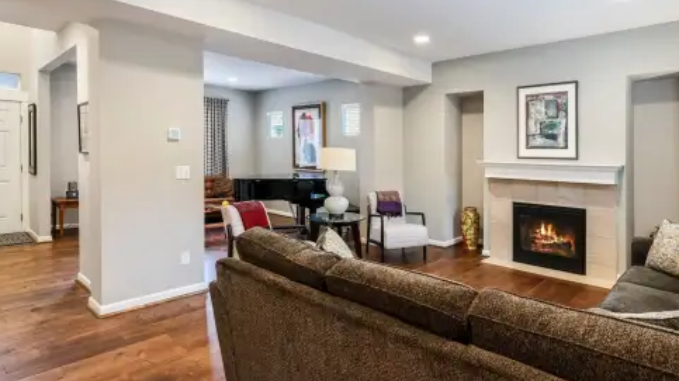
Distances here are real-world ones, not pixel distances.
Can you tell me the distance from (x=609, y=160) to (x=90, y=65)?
493 cm

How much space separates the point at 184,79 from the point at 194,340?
2.25 m

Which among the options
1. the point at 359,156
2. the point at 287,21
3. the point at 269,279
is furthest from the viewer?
the point at 359,156

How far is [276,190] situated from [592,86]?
438 centimetres

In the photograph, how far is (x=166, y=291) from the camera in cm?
404

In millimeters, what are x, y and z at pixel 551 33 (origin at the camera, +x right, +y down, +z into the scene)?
(2199, -1628, 4185)

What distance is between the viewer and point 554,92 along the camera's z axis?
4559mm

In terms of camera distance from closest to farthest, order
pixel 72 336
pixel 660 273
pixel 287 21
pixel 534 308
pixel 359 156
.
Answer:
pixel 534 308, pixel 660 273, pixel 72 336, pixel 287 21, pixel 359 156

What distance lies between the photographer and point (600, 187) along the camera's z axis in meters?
4.27

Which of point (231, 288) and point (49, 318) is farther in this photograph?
point (49, 318)

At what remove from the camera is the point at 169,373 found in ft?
9.00

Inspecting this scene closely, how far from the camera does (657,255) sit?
9.52ft

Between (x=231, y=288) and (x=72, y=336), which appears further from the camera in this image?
(x=72, y=336)

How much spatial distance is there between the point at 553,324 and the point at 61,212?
724 centimetres

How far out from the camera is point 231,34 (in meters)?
3.70

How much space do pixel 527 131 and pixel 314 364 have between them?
13.4 ft

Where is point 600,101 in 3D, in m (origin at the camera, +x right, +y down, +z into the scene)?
(2.75, -0.93, 4.23)

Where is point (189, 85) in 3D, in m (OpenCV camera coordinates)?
(-1.35, -0.97, 4.06)

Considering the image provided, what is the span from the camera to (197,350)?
3.04m

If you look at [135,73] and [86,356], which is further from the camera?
[135,73]

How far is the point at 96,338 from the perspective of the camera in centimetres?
329

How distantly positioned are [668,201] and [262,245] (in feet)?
14.1

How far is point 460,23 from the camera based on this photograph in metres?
3.99
